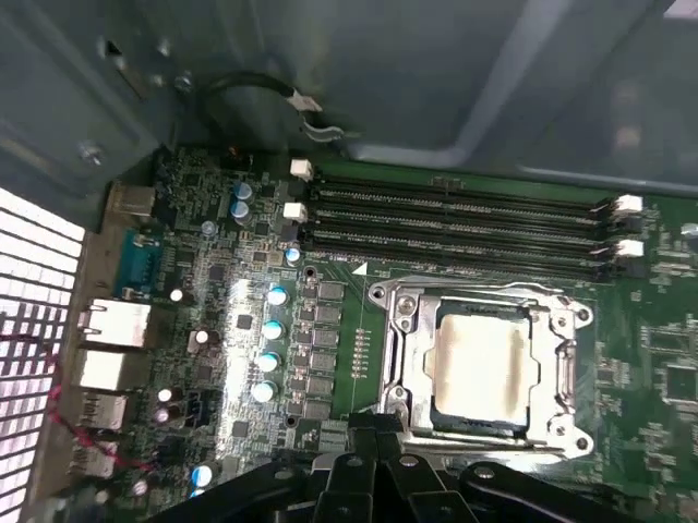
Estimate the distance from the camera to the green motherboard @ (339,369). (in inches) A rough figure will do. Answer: 8
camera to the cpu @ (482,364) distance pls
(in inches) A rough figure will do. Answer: 7
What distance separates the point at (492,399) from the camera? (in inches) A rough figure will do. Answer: 7
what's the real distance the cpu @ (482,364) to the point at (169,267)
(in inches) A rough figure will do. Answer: 6
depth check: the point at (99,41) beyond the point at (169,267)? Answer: no
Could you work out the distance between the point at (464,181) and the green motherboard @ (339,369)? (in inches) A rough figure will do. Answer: 4
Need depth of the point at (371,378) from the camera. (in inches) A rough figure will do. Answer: 8
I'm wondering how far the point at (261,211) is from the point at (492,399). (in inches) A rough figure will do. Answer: 5
